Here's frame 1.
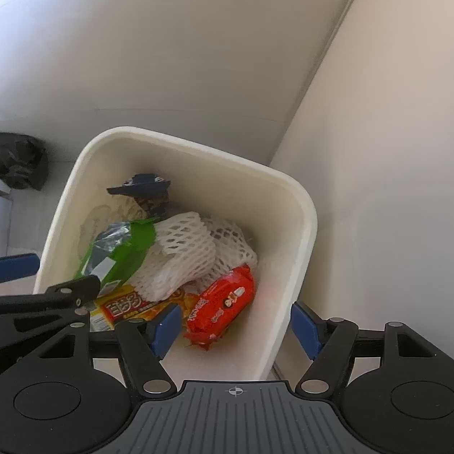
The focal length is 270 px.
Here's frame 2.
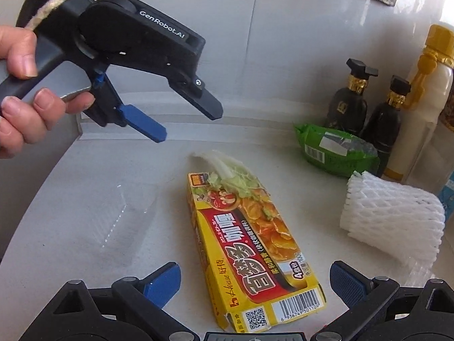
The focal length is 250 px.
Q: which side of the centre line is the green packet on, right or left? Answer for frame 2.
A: Right.
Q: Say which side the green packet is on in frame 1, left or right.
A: Left.
